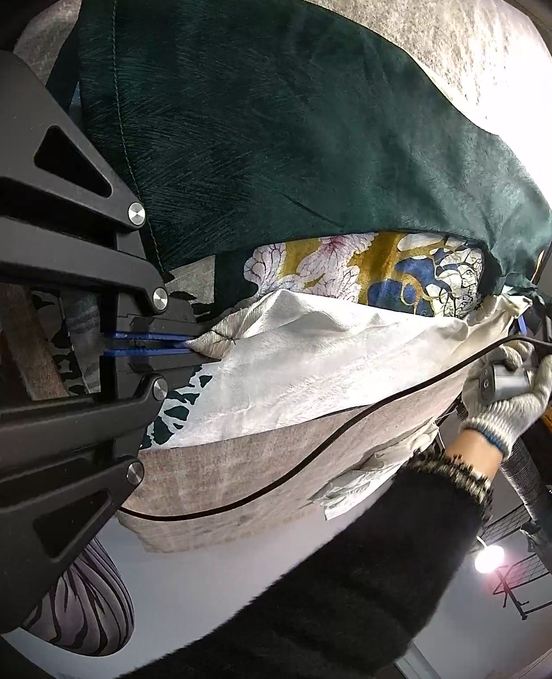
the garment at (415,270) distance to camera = 6 in
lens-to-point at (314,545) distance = 37 in
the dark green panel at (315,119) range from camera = 3 in
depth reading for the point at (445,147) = 4 in
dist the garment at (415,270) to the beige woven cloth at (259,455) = 8 in
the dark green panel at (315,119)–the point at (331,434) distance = 11 in
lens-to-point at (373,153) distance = 4 in
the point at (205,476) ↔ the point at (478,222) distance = 12 in
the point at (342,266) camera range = 5 in
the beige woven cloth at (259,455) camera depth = 9 in
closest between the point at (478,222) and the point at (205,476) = the point at (478,222)
